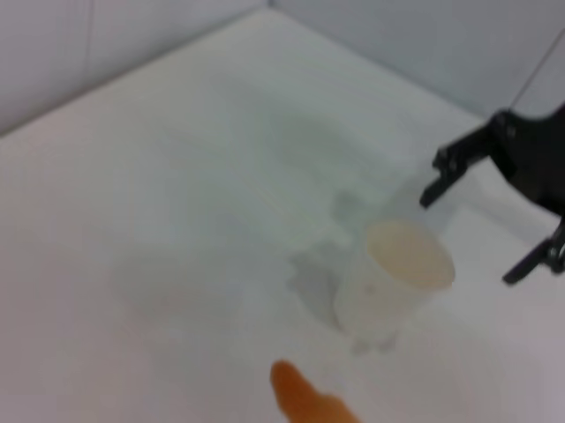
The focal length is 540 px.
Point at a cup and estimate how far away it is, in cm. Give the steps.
Pixel: (401, 266)
Edge pixels: (337, 320), (433, 235)
Apparent size = sqrt((433 - 337)^2 + (320 - 235)^2) = 128 px
Physical size: about 9.9 cm
Depth = focal length * physical size / apparent size = 540 * 9.9 / 128 = 41.8 cm
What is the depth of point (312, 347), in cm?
40.7
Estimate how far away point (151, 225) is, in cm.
43.8
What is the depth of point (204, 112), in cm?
58.2
